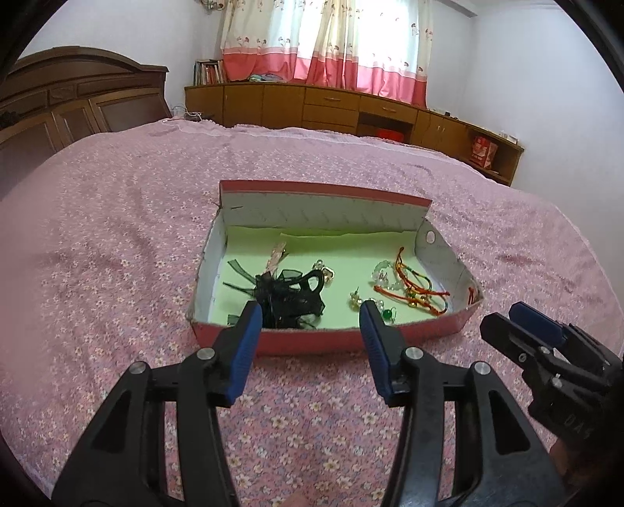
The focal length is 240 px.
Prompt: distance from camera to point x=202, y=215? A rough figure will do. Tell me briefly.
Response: Point x=202, y=215 lies at roughly 13 inches from the camera.

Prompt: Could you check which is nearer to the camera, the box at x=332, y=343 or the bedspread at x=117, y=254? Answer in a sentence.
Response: Comparing the box at x=332, y=343 with the bedspread at x=117, y=254, the nearer to the camera is the box.

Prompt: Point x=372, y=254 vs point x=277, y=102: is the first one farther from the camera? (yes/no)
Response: No.

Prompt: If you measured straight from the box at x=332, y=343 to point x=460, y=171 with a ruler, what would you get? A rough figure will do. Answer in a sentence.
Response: The real-world distance between the box at x=332, y=343 and point x=460, y=171 is approximately 37 inches.

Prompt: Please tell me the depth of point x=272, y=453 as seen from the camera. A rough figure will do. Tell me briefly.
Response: The range from the camera to point x=272, y=453 is 5 inches.

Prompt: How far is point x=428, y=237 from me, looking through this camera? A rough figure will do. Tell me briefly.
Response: Point x=428, y=237 sits 12 inches from the camera.

